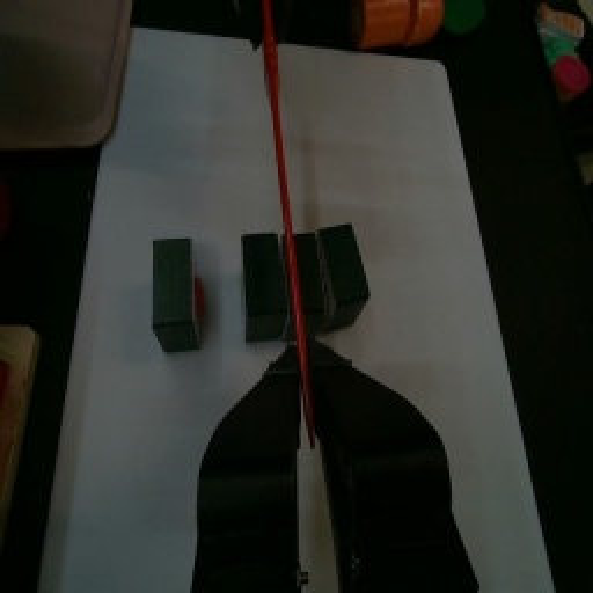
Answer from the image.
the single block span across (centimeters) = 1.8
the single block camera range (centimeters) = 17.1
